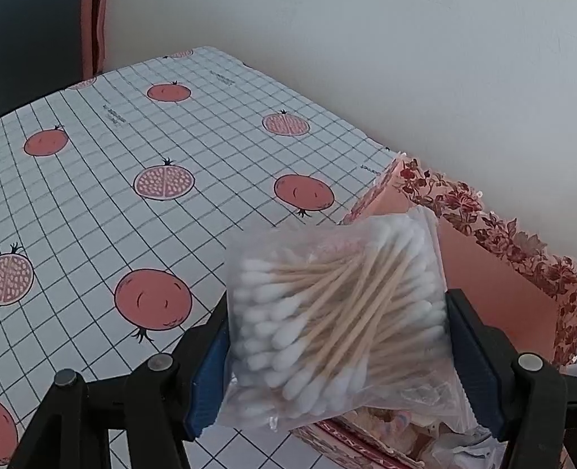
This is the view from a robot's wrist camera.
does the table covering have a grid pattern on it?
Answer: yes, it has a grid of thin dark lines.
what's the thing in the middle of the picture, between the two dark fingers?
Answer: it's a clear plastic bag full of cotton swabs.
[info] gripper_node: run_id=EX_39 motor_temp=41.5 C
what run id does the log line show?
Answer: the run id is EX_39.
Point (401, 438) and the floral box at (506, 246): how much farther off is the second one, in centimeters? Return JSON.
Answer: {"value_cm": 8}
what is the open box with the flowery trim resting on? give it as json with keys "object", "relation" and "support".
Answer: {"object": "box with flowery trim", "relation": "on", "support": "table"}
